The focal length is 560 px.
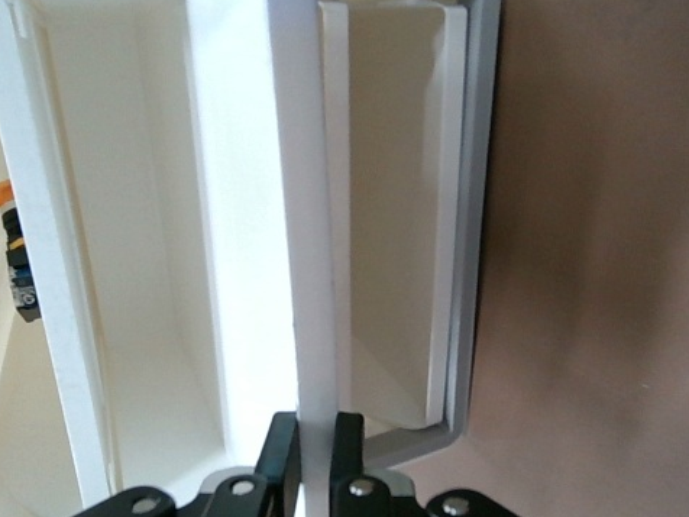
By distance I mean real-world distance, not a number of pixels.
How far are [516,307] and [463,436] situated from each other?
0.379 feet

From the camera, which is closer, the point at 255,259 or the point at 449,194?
the point at 255,259

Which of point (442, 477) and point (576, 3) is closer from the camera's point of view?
point (576, 3)

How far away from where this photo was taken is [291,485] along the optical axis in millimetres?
147

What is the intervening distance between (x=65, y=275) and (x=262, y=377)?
9.9 centimetres

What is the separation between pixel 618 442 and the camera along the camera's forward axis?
24.9cm

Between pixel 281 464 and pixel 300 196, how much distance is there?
2.54 inches

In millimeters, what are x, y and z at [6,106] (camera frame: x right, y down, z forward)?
(-125, -56, 206)

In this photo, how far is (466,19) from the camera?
279mm

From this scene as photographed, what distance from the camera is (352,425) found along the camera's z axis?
0.152 m

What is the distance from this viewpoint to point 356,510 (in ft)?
0.364

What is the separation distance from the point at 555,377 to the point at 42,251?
0.794 ft

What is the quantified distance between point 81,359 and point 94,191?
0.367 feet

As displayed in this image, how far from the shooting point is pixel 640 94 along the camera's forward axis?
214 millimetres

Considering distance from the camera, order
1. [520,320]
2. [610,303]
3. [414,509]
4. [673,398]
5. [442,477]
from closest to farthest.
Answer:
[414,509] → [673,398] → [610,303] → [520,320] → [442,477]

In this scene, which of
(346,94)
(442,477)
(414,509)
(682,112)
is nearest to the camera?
(414,509)

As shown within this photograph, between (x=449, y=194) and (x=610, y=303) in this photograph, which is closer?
(x=610, y=303)

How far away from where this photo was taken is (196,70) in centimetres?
20.6

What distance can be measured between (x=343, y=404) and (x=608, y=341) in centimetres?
12.9

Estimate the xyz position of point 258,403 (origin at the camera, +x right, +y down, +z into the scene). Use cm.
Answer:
(-3.1, 5.2, 20.4)

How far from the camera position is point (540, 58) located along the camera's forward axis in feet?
0.852

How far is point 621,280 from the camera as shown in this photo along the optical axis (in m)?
0.235

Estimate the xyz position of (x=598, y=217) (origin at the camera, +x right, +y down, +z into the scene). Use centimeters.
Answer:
(11.0, -1.8, 24.1)
